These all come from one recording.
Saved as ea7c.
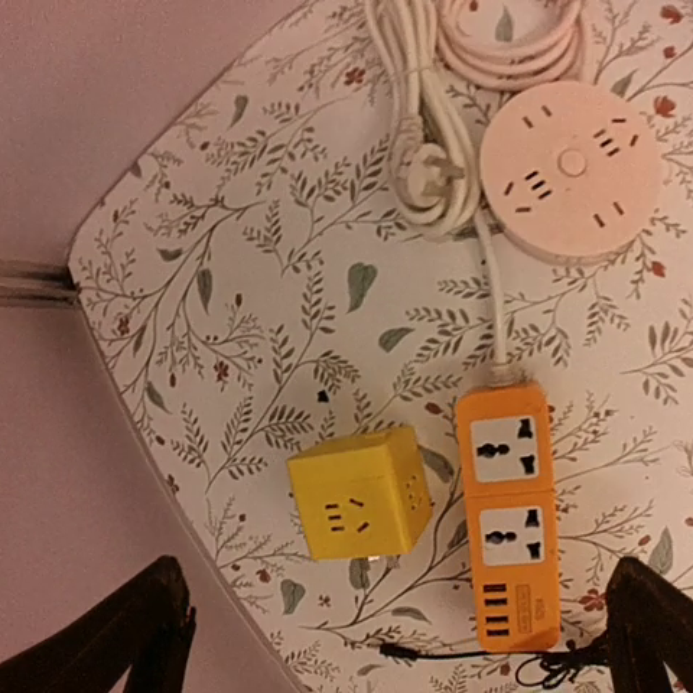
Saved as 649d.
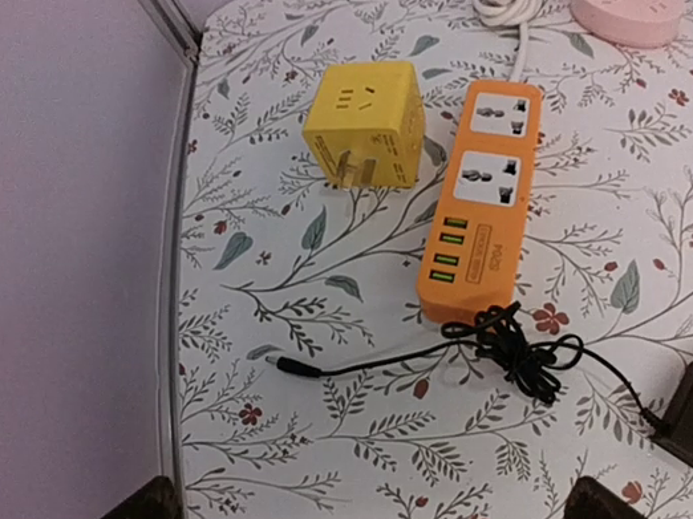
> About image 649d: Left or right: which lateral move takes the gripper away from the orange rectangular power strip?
left
